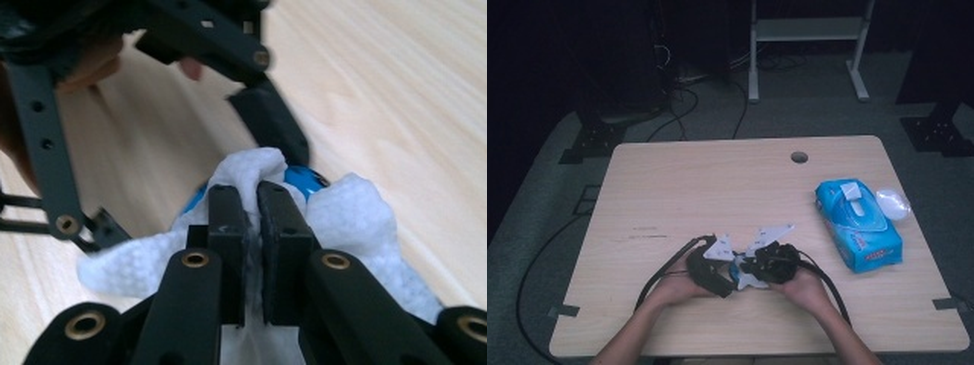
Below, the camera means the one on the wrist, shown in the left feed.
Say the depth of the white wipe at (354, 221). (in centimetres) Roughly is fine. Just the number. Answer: 9
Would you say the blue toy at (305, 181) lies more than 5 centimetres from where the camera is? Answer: Yep
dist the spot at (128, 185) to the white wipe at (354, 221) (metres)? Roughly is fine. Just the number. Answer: 0.10
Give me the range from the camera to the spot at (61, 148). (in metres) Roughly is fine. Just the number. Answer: 0.09
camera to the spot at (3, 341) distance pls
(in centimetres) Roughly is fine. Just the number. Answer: 11
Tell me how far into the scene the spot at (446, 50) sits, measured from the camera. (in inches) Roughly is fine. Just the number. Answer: 8
